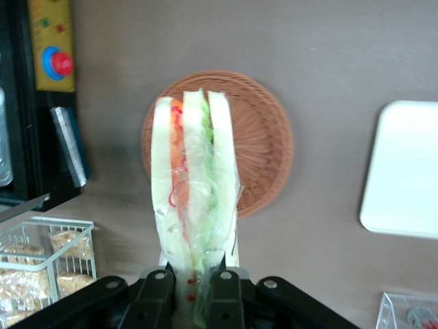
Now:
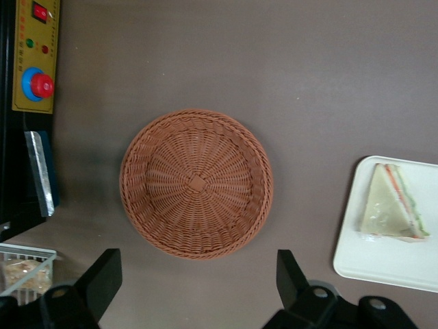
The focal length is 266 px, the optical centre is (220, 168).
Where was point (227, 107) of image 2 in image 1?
[240, 66]
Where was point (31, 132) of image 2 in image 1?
[57, 108]
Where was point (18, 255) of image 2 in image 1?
[61, 227]
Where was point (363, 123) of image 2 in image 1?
[386, 67]
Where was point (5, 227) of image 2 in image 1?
[46, 198]
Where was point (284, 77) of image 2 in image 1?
[297, 27]
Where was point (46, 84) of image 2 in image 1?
[65, 62]
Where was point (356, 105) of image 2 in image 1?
[378, 49]
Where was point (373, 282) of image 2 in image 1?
[404, 234]
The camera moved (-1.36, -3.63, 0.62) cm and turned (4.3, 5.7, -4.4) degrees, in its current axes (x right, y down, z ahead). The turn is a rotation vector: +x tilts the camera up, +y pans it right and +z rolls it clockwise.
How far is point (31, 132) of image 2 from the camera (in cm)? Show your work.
Match in image 1: (57, 108)
Lens distortion: small
Without the rotation = (57, 108) rotated by (-4.3, -5.7, 4.4) degrees = (26, 111)
Disparity in y = 111 - 132 = -21 px
Pixels from centre = 111 - 168 = -57 px
Depth = (focal length * move down - pixels from centre * move ahead) / disparity = (266 * (-3.63) - (-57) * 0.62) / (-21) = (-965.58 - (-35.34)) / (-21) = -930.24 / (-21) = 44.3 cm
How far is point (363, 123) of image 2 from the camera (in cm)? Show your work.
Match in image 1: (386, 67)
Lens distortion: small
Without the rotation = (386, 67) rotated by (-4.3, -5.7, 4.4) degrees = (354, 105)
Disparity in y = 105 - 123 = -18 px
Pixels from centre = 105 - 168 = -63 px
Depth = (focal length * move down - pixels from centre * move ahead) / disparity = (266 * (-3.63) - (-63) * 0.62) / (-18) = (-965.58 - (-39.06)) / (-18) = -926.52 / (-18) = 51.5 cm
